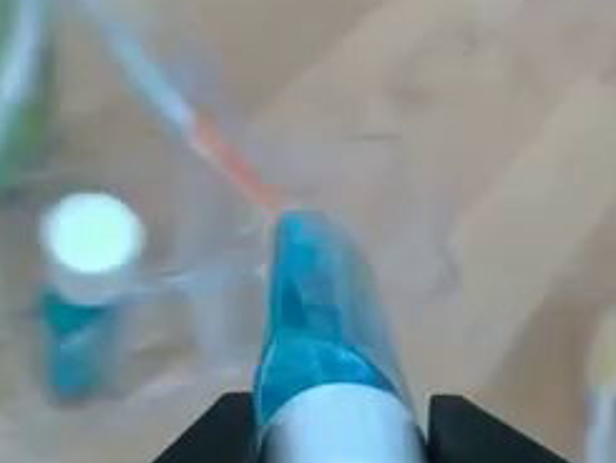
For this image, determine the depth of the small blue bottle seen at (86, 285). (in centimetres) Number only. -> 19.1
How much is the distance from the blue tube seen at (325, 388) to the small blue bottle seen at (86, 285)? (in centimetres) Number only. -> 10.7
Can you estimate how far pixel (604, 187) is from pixel (539, 270)? (in centimetres) Number only. -> 6.1
Find the distance between pixel (539, 270) and the camera. (in centimetres) Number only. -> 34.4
farther from camera: pixel (491, 117) or the blue tube seen at (325, 388)? -> pixel (491, 117)
Is pixel (584, 250) in excess of 62 centimetres from the lens? Write 1 for yes and 0 for no. -> 0
What's nearer the camera in this picture, pixel (506, 449) or pixel (599, 122)? -> pixel (506, 449)
how far away is pixel (604, 187) from the camera in this shot
(in centimetres) Number only. -> 37.6
